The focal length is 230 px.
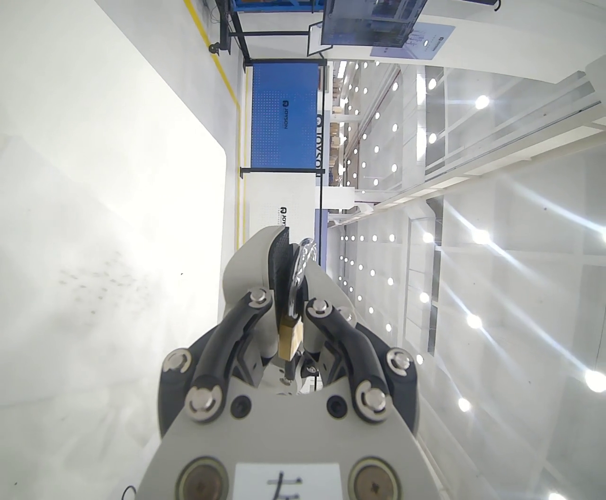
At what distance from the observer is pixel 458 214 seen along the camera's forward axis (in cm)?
440.7

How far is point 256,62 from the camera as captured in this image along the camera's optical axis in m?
2.953

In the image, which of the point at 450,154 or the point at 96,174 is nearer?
the point at 96,174

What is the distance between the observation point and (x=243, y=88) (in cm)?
295.3

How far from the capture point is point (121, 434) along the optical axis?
285 millimetres

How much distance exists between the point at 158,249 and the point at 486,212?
5.133 metres

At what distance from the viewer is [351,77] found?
18.628 feet

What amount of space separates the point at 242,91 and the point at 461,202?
4384mm

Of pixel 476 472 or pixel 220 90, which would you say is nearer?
pixel 220 90

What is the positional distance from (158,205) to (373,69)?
7018 millimetres

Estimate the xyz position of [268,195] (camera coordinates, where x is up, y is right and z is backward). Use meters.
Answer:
(0.746, -0.359, -3.126)

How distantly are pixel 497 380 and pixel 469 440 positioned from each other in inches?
59.02

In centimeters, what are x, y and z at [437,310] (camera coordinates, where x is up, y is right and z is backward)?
(-132.9, 311.5, -484.4)

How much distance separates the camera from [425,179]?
483.8cm

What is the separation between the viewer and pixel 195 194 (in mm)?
475

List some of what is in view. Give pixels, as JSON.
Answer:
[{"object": "silver shackle", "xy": [304, 263]}]

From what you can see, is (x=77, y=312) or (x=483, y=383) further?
(x=483, y=383)

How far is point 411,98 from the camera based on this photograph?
4.838 m
